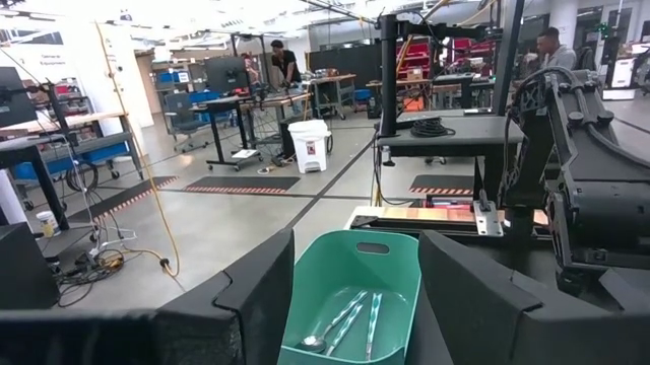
deeper object, pixel 119,205 vs pixel 255,222: Pixel 119,205
camera-to-pixel 252,137 distance: 4.83 m
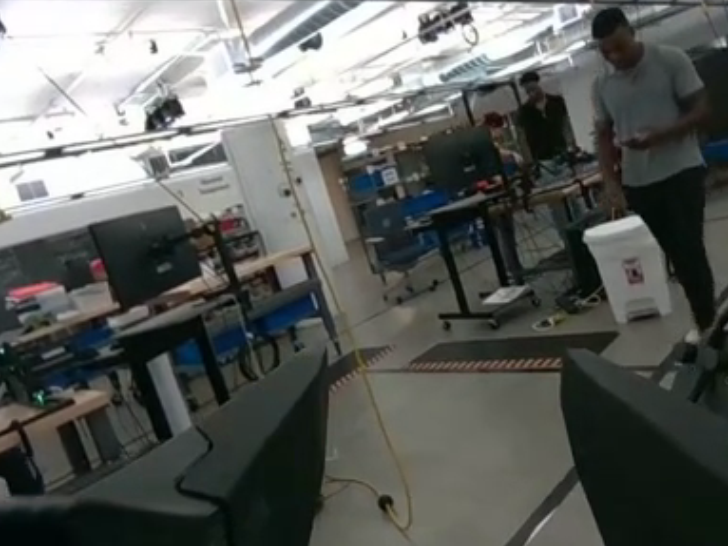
deeper object, pixel 658,255 vs pixel 130,449: Pixel 658,255
camera-to-pixel 223,303 distance: 3.25 m
